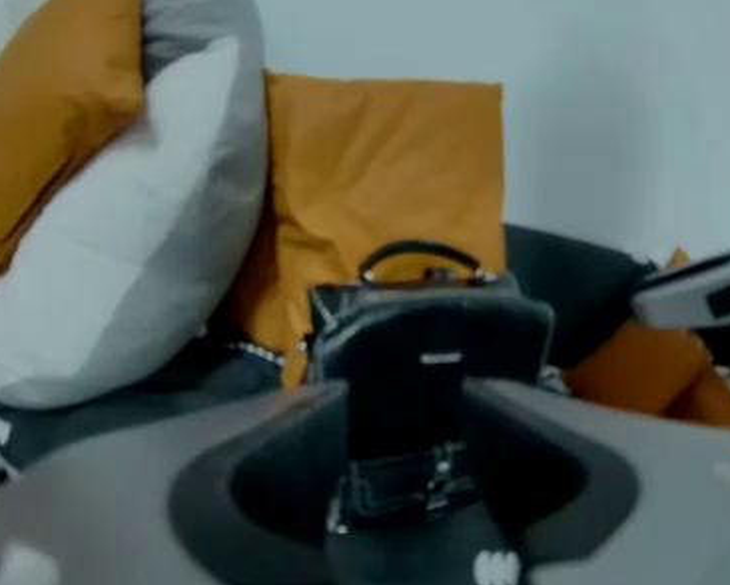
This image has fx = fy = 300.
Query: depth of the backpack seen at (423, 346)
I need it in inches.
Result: Roughly 10.4 in
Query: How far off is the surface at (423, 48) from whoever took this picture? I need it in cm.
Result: Roughly 40.5 cm
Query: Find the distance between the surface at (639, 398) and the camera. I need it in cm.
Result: Roughly 41.2 cm
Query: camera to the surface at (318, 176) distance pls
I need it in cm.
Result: Roughly 36.1 cm
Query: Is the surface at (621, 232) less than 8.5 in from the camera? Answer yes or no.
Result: No
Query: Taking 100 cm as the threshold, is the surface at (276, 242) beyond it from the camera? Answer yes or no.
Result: No
